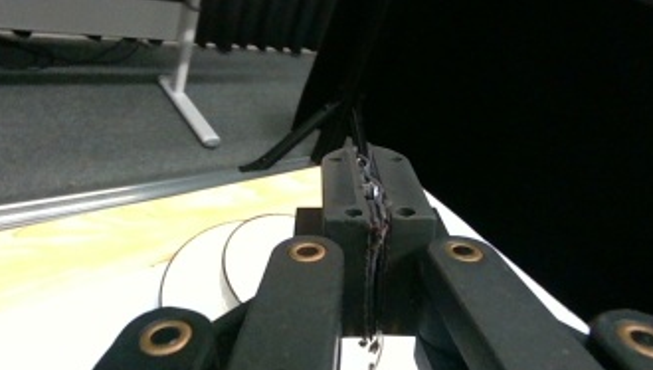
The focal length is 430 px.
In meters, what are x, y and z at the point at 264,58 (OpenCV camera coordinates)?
(-0.377, -0.767, 2.557)

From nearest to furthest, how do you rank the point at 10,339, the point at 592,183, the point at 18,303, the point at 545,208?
1. the point at 10,339
2. the point at 18,303
3. the point at 592,183
4. the point at 545,208

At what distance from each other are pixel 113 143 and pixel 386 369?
137.9 centimetres

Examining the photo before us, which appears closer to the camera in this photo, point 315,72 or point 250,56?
point 315,72

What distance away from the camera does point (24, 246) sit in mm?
357

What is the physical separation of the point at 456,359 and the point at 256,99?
209.8 centimetres

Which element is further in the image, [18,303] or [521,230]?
[521,230]

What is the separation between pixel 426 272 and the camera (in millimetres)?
75

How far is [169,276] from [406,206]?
0.28 meters

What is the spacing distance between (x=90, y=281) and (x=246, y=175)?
1.22 m

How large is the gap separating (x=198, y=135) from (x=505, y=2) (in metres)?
1.13

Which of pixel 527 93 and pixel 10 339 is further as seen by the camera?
pixel 527 93

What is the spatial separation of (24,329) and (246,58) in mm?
2343

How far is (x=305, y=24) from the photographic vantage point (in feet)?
8.55

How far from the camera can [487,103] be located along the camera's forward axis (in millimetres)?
1182

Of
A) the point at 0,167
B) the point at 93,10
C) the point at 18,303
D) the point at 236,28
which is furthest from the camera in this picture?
the point at 236,28

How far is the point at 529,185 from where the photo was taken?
1.11 m

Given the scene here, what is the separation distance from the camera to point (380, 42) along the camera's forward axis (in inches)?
56.40

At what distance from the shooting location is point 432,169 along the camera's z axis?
134.8 cm

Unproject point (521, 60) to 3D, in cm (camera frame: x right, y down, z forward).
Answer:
(50.2, -32.2, 109.9)

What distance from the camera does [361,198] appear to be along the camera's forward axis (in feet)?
0.29

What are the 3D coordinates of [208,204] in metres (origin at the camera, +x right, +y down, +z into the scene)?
(-0.132, 0.022, 0.478)

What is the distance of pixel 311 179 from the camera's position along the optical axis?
0.59m
